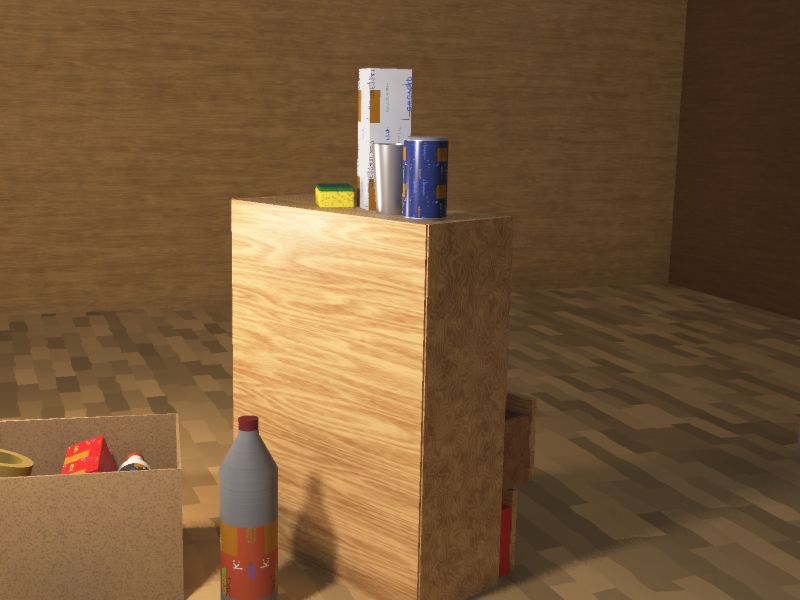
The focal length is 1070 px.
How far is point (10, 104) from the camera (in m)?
3.692
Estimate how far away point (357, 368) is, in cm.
166.8
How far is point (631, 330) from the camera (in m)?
3.780
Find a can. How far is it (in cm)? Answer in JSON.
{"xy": [425, 178], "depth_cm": 155.6}
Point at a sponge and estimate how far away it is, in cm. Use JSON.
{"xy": [334, 195], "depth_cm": 173.2}
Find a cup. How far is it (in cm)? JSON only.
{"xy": [388, 177], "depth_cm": 163.1}
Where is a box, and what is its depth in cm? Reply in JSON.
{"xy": [380, 121], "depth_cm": 168.4}
